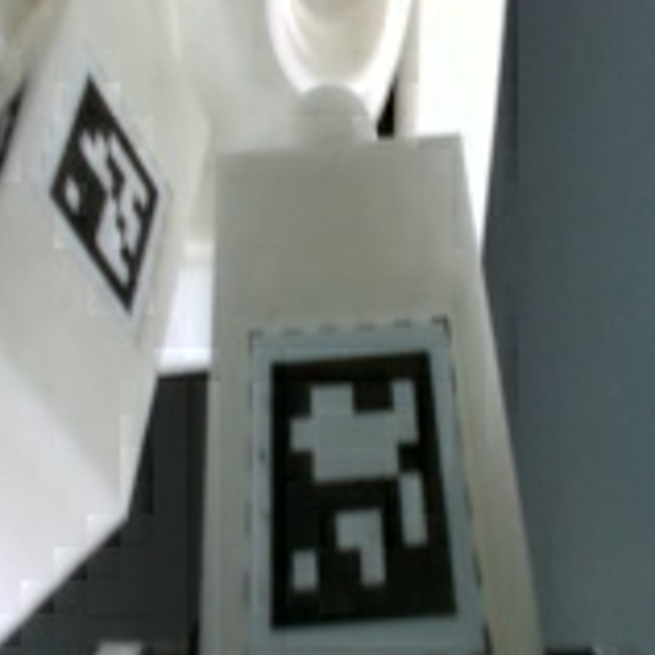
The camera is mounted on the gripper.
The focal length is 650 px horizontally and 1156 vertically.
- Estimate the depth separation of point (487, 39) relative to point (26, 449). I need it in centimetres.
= 4.6
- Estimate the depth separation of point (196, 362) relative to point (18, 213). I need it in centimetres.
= 7.6
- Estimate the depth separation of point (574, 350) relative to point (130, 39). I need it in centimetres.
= 9.5
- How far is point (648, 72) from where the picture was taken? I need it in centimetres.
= 20.2
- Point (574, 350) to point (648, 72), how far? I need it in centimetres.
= 6.3
